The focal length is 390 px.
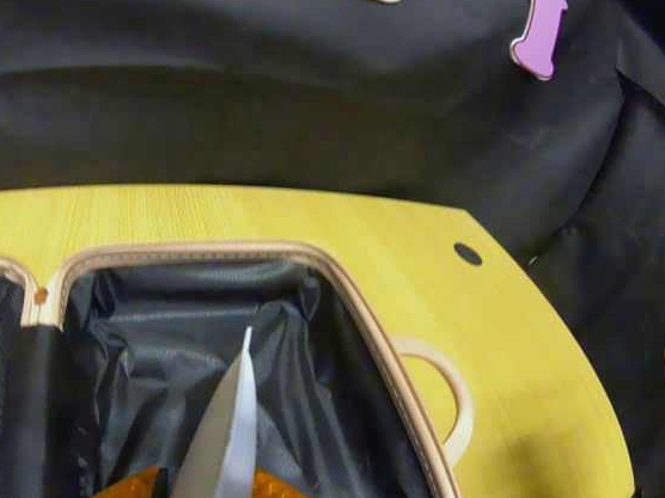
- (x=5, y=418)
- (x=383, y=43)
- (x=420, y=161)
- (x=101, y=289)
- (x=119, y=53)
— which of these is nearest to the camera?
(x=5, y=418)

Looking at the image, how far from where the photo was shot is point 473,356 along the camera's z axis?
392mm

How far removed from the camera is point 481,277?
0.536m

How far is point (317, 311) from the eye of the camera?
0.310 m

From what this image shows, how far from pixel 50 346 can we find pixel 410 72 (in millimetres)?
520

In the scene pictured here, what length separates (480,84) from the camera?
20.09 inches

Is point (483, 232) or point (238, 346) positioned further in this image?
point (483, 232)

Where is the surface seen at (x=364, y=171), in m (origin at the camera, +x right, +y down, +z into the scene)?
(0.052, -0.128, 0.549)

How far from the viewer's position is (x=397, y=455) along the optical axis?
0.650 feet

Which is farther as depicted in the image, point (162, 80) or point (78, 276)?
point (162, 80)

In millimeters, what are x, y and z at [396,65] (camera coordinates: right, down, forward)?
(104, -269, 438)

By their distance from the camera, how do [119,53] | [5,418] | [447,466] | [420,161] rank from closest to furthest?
1. [5,418]
2. [447,466]
3. [119,53]
4. [420,161]

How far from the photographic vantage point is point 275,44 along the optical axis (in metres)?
0.363

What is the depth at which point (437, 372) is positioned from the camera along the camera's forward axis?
348 mm

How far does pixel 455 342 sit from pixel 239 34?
1.419 feet

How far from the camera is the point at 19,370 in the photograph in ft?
0.454

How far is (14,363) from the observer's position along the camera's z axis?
14.1cm

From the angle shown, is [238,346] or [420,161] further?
[420,161]

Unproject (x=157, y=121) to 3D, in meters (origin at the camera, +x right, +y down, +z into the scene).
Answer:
(-0.180, -0.170, 0.371)

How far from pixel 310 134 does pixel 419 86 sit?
17.9 centimetres

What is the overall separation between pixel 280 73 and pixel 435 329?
1.177 ft

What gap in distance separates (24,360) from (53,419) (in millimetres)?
44

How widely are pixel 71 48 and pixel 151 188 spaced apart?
224 millimetres
